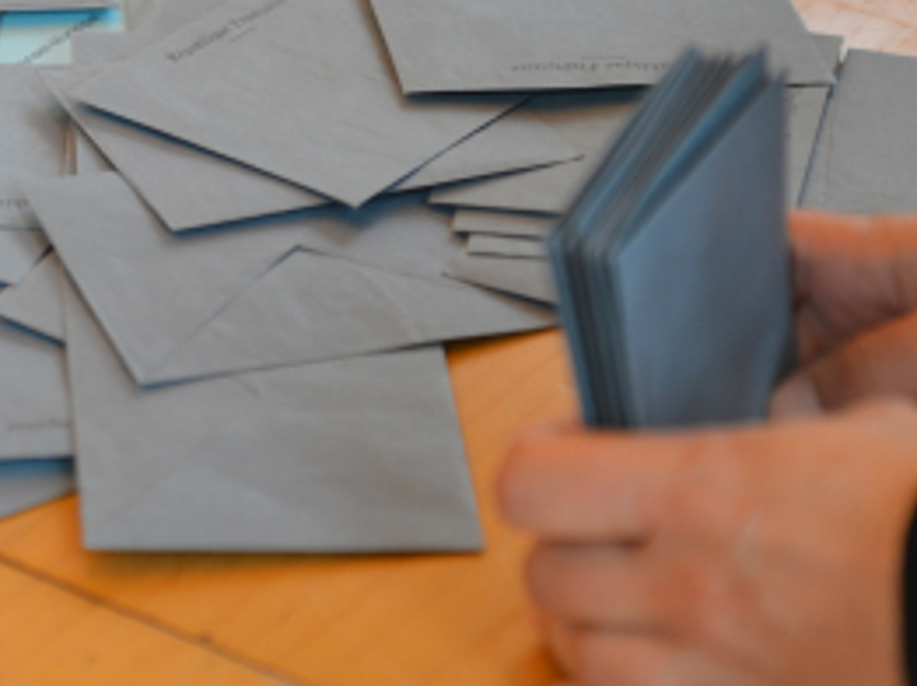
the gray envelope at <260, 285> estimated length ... 5.3 inches
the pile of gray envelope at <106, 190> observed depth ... 36.9 inches
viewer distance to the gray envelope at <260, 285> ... 35.9 inches
